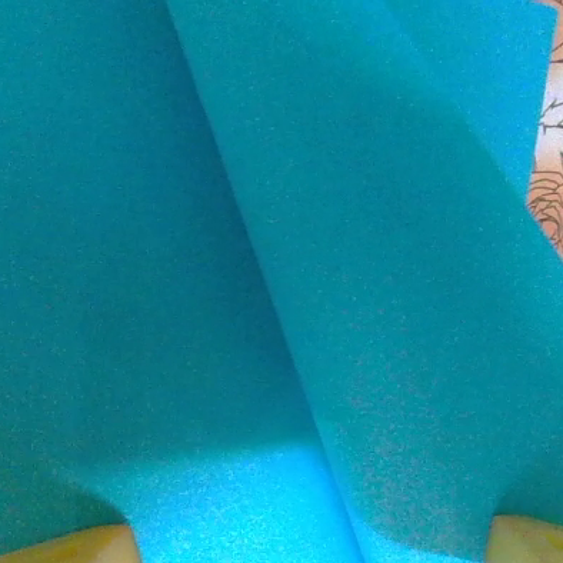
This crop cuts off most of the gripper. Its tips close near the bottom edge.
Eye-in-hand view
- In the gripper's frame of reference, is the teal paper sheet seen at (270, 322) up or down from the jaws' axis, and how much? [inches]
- Move the gripper 1.4 in up.
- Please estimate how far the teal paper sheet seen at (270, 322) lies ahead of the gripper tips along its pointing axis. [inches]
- 0.5 in or so.
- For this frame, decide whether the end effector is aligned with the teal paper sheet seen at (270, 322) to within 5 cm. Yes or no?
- yes
